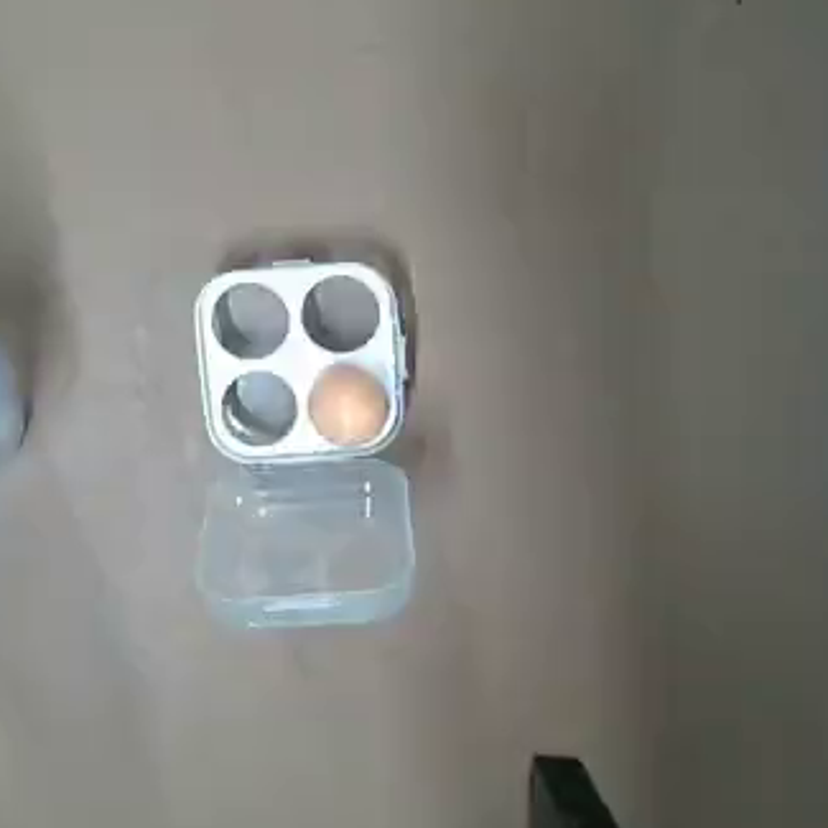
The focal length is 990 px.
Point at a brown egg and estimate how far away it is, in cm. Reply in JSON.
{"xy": [347, 396], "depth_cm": 50.7}
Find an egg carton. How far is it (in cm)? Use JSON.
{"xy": [278, 322], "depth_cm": 52.4}
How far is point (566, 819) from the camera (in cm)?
11.9
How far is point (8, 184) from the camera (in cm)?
52.9
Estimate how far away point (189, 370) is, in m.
0.550
